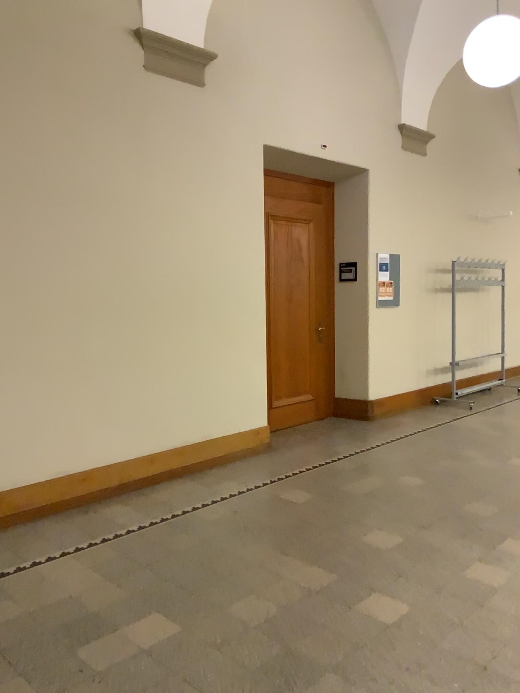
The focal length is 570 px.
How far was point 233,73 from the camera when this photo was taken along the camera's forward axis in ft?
15.6

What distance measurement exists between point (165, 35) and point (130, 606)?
382 cm

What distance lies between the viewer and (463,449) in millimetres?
4914

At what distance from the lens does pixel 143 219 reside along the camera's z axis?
419 centimetres

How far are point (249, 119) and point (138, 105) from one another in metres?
1.09

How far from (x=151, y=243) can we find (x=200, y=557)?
7.50 ft

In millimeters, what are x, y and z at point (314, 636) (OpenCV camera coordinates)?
(221, 1186, 2293)

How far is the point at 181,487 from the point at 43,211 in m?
2.10

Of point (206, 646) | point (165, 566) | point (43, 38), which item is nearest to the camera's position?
point (206, 646)

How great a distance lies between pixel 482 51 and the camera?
167 inches

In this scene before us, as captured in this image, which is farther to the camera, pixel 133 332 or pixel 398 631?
pixel 133 332

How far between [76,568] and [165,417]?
1634 millimetres

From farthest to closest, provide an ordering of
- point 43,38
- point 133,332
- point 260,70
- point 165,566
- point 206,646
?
point 260,70 → point 133,332 → point 43,38 → point 165,566 → point 206,646

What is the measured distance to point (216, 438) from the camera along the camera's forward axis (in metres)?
4.79

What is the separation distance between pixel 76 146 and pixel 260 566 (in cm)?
285

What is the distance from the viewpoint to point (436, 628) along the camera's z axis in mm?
2326

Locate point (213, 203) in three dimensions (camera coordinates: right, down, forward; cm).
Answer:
(-37, -111, 468)

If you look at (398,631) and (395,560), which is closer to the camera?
(398,631)

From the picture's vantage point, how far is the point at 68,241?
377cm

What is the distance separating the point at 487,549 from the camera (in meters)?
3.01

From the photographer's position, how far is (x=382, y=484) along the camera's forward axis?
408cm

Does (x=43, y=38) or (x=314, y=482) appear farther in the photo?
(x=314, y=482)

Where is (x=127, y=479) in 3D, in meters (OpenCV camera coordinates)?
(-0.95, 1.01, 4.14)
